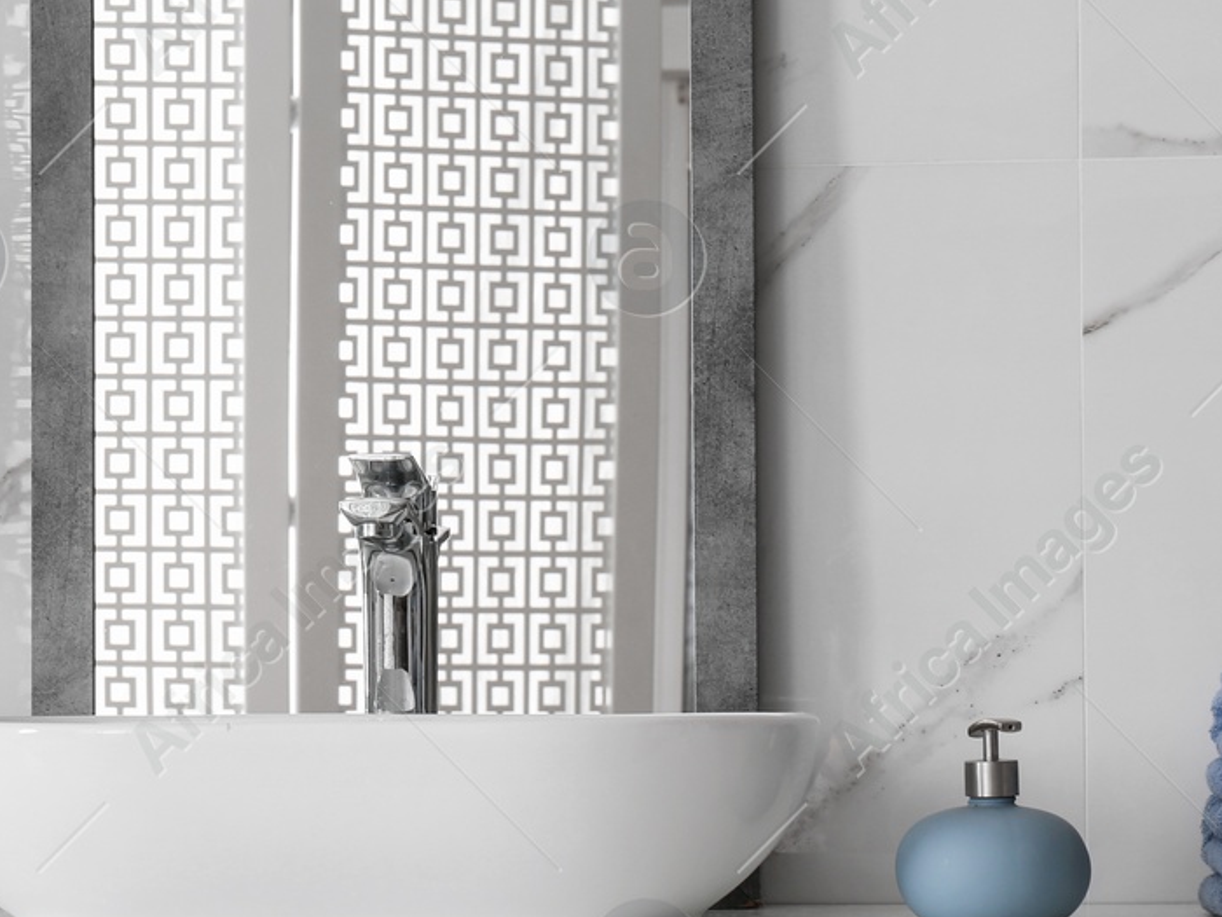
Looking at the chrome faucet at column 397, row 580 and the white vessel sink at column 363, row 823, the one further back is the chrome faucet.
The distance from the camera to the blue ceramic soap dispenser at column 992, row 854 is 1.2m.
